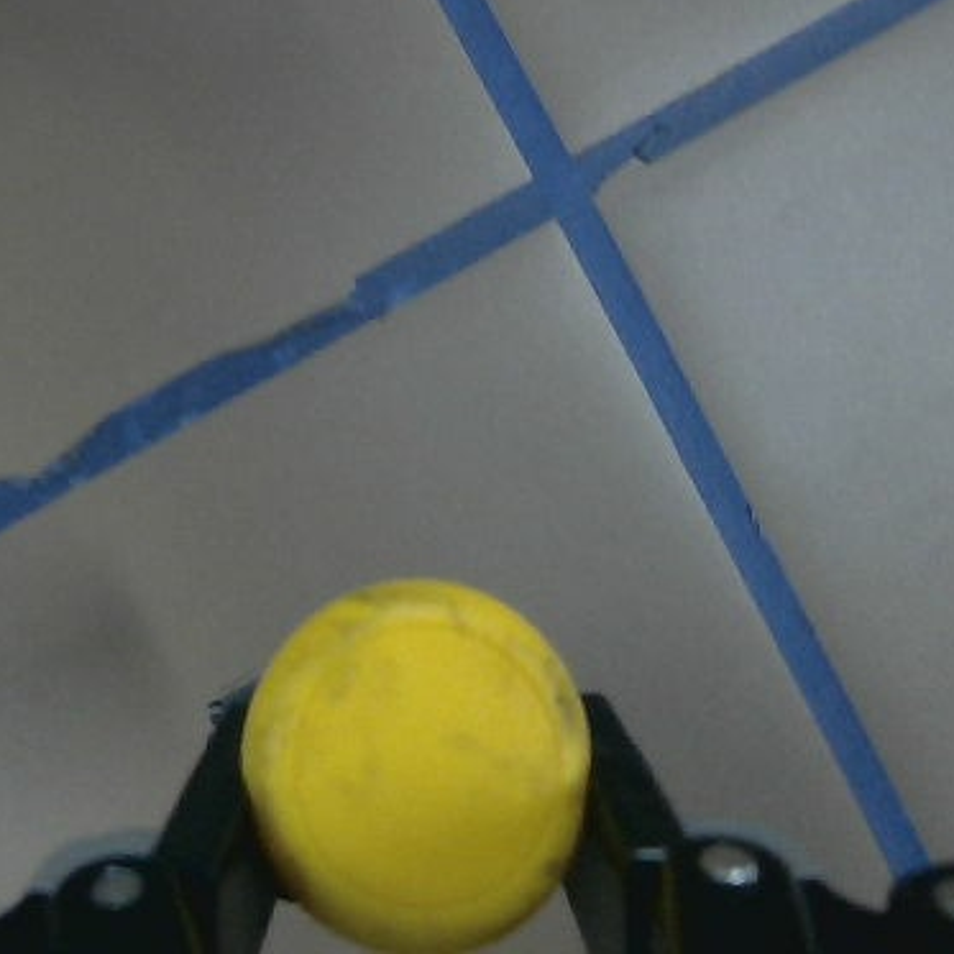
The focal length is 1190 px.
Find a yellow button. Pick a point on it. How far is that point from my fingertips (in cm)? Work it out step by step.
Where the fingertips would meet: at (407, 768), depth: about 16.0 cm
Yellow button: at (413, 750), depth: about 12.9 cm
Ahead = object depth - fingertip depth = 12.9 - 16.0 = -3.1 cm
Right of the fingertips: about -0.2 cm
Down from the fingertips: about -1.3 cm
Total distance = sqrt(ahead^2 + right^2 + down^2) = sqrt((-3.1)^2 + (-0.2)^2 + (-1.3)^2) = 3.4 cm
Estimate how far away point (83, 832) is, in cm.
24.3
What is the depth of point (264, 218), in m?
0.25
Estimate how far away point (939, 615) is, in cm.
28.3
